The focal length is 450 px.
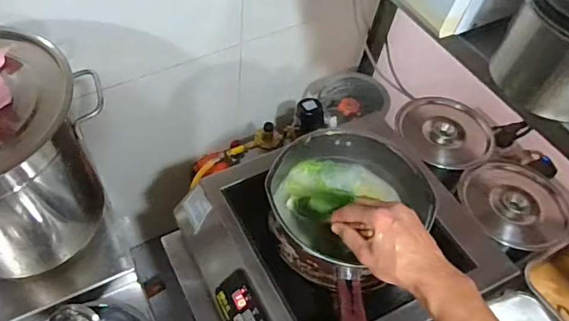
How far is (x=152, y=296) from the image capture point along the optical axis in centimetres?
134.5

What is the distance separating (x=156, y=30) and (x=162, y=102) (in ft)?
0.67

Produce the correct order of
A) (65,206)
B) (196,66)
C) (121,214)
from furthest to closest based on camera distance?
(121,214)
(196,66)
(65,206)

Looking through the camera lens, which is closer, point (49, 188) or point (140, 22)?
point (49, 188)

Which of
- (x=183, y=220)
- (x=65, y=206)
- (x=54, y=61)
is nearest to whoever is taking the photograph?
(x=54, y=61)

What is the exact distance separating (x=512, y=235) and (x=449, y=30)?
1.252ft

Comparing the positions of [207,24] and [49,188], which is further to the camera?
[207,24]

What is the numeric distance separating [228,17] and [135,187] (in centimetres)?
57.6

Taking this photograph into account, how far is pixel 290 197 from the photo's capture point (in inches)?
28.85

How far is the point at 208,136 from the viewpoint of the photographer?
1.33m

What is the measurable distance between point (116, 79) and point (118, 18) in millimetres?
142

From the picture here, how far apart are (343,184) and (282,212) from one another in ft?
0.38

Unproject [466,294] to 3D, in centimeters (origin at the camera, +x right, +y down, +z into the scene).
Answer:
(17.7, 13.4, 46.9)

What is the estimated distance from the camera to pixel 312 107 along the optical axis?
117.7 cm

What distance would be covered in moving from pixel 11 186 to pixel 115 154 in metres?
0.63

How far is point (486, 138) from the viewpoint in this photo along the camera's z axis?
0.90 m

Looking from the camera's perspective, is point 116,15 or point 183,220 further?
point 116,15

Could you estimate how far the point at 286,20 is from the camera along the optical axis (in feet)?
3.73

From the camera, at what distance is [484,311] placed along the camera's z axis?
0.46 meters

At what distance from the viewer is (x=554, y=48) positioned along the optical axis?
595 millimetres

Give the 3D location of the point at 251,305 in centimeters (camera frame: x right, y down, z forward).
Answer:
(-5.2, 22.2, 67.0)

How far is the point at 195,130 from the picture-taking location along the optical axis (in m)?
1.30

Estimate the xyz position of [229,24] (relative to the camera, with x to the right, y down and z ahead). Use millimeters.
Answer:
(-137, -322, 1074)
